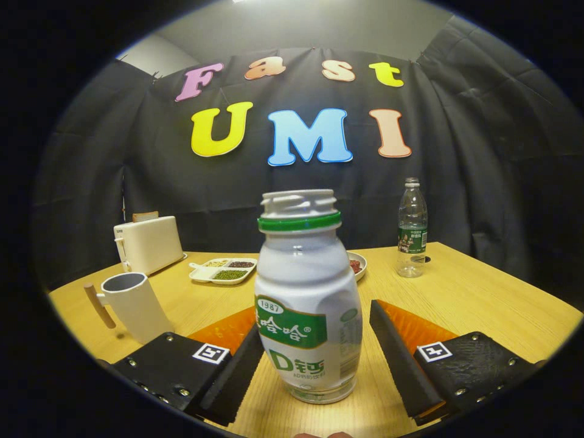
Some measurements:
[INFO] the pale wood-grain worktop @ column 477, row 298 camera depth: 0.190 m
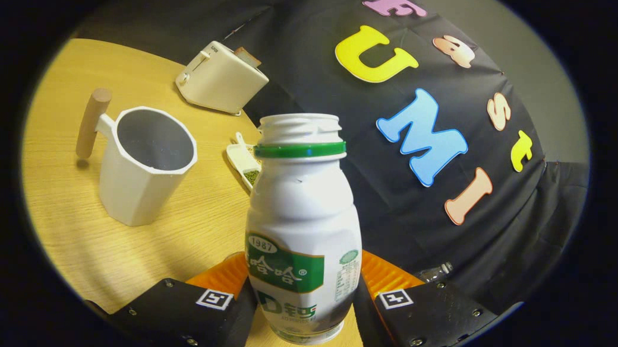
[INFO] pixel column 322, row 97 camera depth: 0.706 m
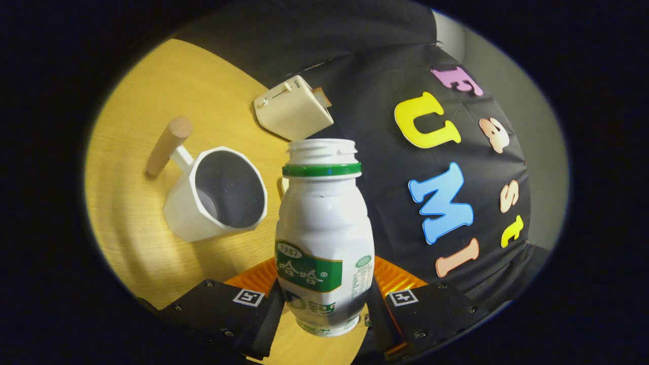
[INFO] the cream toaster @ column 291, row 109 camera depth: 0.369 m
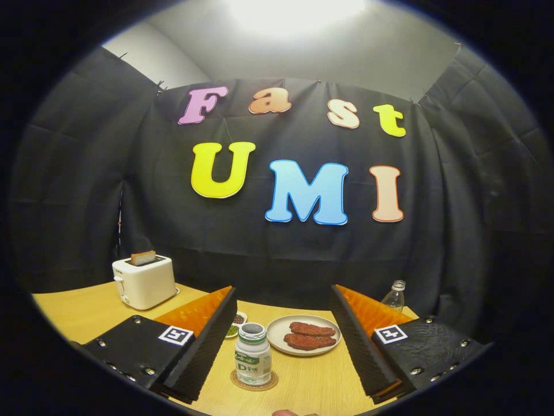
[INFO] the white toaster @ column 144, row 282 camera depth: 0.424 m
